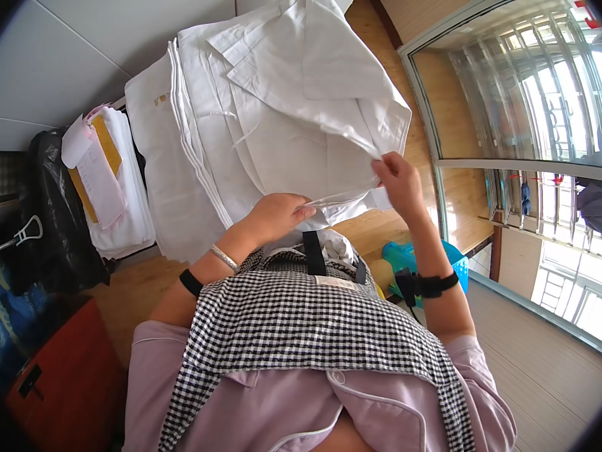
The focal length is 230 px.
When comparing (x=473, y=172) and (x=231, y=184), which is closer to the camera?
(x=231, y=184)

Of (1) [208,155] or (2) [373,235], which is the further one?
(2) [373,235]

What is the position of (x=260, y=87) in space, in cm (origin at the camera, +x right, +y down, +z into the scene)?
(-8.9, -29.7, 42.6)

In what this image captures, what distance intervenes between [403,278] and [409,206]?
13.3 cm

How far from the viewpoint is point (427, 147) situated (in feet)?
4.607

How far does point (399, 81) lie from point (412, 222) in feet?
4.960

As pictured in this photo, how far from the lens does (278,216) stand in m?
0.370

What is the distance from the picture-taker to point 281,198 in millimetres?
388

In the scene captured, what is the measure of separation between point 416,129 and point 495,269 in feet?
5.833

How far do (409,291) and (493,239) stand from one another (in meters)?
2.245

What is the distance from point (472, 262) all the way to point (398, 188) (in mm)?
2070

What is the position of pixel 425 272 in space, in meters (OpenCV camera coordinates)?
(0.204, 0.079, 0.335)

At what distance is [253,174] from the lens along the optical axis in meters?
0.455

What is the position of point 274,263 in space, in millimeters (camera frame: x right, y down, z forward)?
(-53, 75, 461)

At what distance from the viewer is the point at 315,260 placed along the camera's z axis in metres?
0.404

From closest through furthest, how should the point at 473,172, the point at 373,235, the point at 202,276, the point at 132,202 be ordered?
the point at 202,276 → the point at 132,202 → the point at 373,235 → the point at 473,172

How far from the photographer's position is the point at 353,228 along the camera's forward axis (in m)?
1.444

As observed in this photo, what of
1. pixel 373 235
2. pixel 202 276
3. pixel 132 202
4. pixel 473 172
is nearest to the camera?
pixel 202 276

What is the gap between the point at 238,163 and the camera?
17.78 inches

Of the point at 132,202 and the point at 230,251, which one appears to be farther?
the point at 132,202

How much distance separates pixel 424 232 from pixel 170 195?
0.548 metres

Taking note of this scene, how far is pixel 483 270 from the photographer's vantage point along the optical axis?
1745mm

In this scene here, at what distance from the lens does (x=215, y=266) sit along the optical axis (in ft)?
1.057
